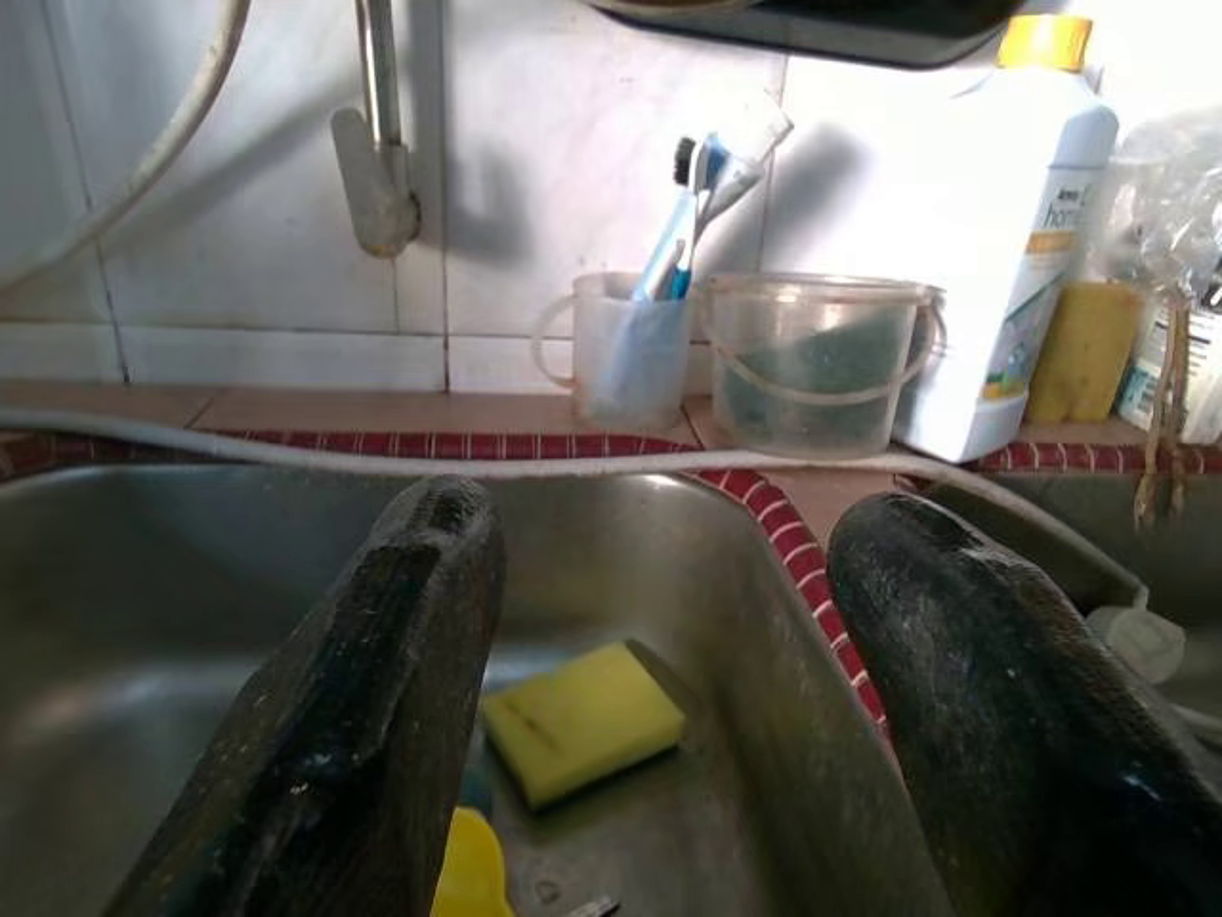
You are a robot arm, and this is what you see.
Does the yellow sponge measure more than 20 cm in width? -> No
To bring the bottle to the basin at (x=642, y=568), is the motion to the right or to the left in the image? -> left
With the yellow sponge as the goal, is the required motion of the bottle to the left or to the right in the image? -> left
